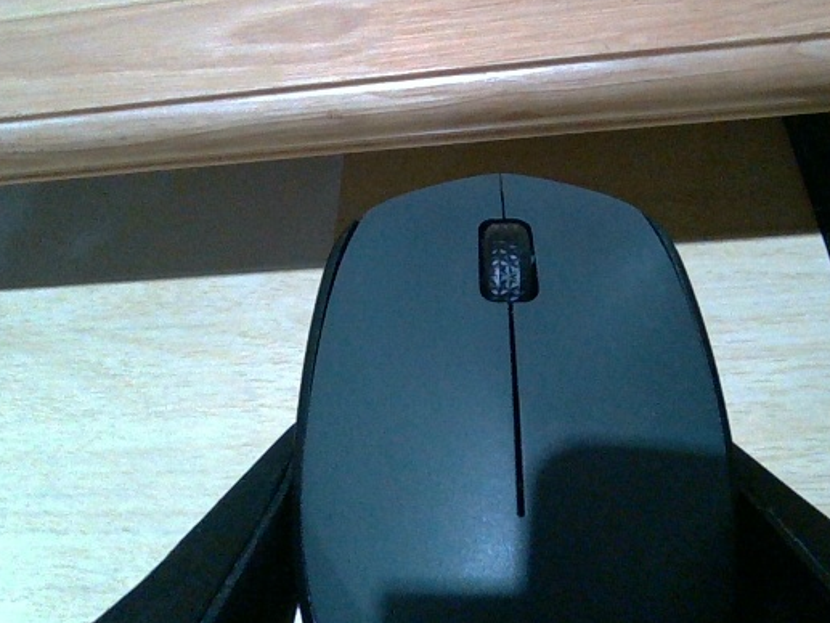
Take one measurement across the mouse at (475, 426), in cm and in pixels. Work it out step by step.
True span: about 5.6 cm
Edges: (297, 426), (728, 426)
Span in the image = 728 - 297 = 431 px
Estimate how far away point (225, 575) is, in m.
0.067
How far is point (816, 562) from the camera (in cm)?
7.0
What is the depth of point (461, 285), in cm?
8.9
